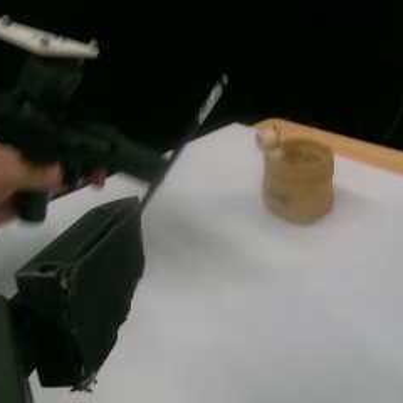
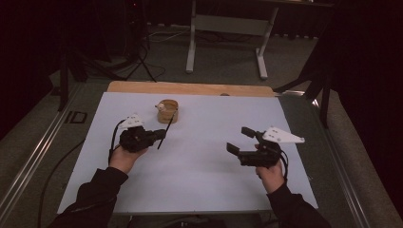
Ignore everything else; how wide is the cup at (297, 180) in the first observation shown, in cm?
7.6
